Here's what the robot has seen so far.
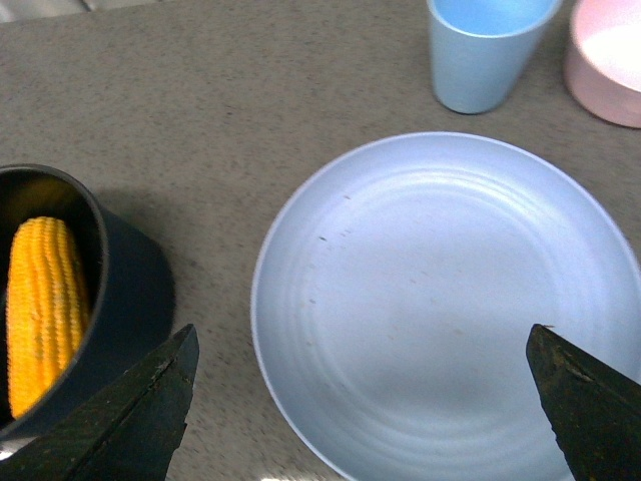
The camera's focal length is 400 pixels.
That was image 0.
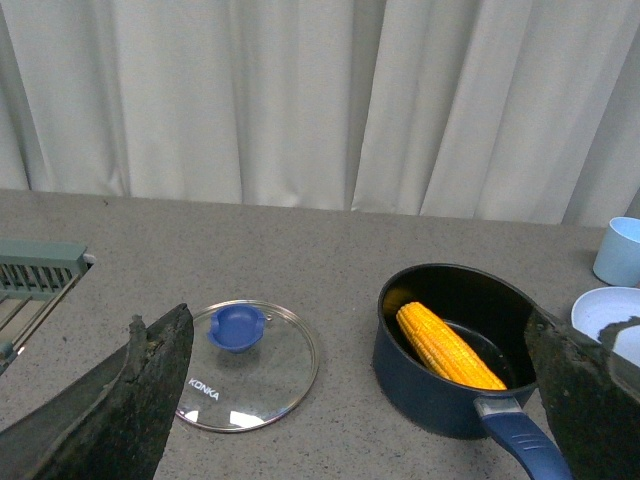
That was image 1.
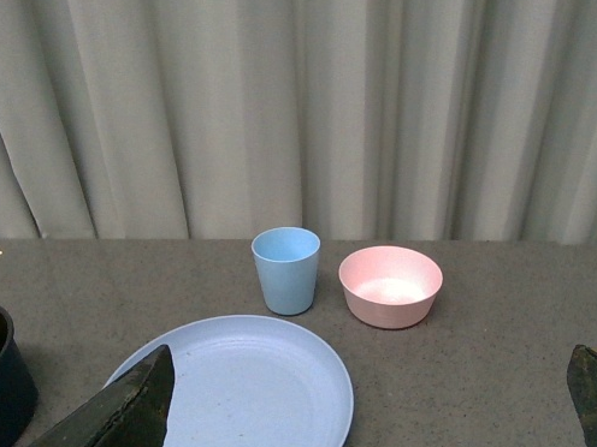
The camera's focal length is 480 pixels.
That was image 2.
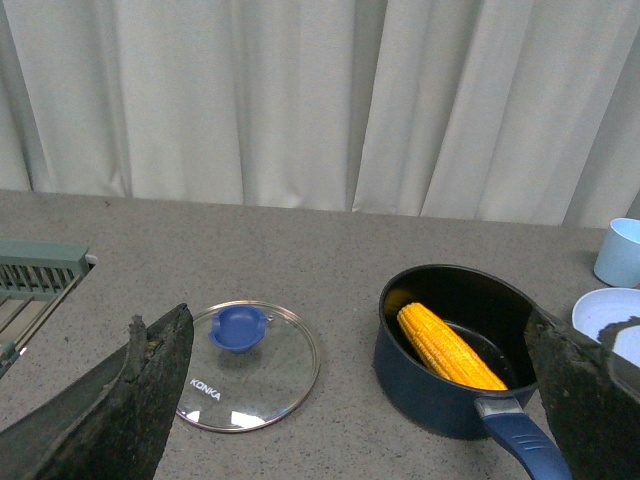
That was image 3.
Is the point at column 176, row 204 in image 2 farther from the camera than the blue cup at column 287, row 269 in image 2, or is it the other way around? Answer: point at column 176, row 204 in image 2
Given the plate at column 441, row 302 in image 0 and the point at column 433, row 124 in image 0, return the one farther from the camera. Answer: point at column 433, row 124 in image 0
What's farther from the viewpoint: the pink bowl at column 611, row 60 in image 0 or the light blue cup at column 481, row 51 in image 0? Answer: pink bowl
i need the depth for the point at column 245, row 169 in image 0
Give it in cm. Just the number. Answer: 32.4
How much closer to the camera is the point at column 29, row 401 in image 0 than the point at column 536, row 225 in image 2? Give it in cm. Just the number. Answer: 48.2
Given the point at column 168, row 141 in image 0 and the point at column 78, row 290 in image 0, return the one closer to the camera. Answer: point at column 78, row 290 in image 0
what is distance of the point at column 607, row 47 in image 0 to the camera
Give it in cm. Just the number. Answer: 30.2
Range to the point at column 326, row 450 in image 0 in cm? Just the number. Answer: 21.5
